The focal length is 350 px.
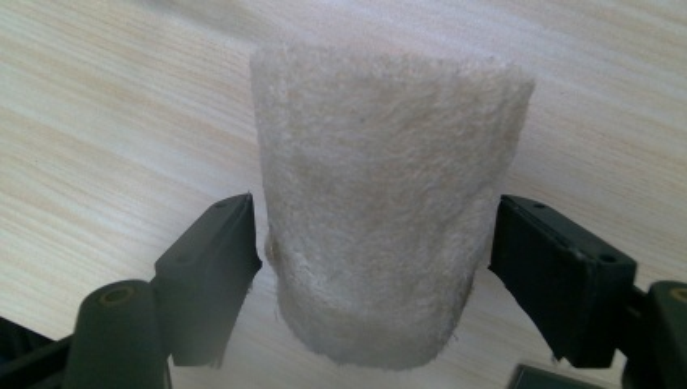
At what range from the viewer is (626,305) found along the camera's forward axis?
0.067 meters

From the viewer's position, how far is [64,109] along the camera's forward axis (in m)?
0.145

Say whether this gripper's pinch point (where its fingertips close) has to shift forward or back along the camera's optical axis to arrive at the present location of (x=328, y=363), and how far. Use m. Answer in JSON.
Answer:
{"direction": "forward", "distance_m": 0.047}

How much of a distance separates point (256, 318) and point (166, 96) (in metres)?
0.101

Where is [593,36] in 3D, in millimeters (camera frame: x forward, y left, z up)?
(113, -81, 51)

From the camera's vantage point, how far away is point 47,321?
0.176m

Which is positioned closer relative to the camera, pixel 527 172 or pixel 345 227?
pixel 345 227

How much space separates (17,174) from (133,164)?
0.058m

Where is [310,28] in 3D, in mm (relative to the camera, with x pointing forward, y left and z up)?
(125, 12, 59)

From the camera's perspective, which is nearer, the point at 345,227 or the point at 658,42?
the point at 345,227

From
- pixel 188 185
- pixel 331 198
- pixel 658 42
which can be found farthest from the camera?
pixel 188 185

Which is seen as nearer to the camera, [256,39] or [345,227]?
[345,227]

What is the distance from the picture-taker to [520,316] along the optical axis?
142 mm

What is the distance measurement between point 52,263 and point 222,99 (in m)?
0.119

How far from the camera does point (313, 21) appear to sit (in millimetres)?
124

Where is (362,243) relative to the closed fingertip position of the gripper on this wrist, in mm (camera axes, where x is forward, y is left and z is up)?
(-47, 5, -3)

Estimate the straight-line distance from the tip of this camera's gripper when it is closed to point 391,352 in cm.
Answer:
4.6

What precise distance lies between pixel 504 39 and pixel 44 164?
0.192 m

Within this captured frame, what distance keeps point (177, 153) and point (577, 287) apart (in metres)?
0.140

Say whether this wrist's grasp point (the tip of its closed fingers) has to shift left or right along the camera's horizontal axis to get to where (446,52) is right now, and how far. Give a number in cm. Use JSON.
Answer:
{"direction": "right", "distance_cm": 2.7}

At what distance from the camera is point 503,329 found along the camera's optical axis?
144mm

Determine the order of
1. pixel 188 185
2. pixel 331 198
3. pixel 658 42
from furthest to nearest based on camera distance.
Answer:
1. pixel 188 185
2. pixel 658 42
3. pixel 331 198

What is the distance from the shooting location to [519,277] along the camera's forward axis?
89 mm

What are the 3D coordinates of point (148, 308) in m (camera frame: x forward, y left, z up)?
(0.060, 0.034, -0.020)

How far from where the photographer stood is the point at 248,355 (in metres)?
0.164

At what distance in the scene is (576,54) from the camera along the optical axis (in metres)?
0.115

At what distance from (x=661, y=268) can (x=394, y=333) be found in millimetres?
121
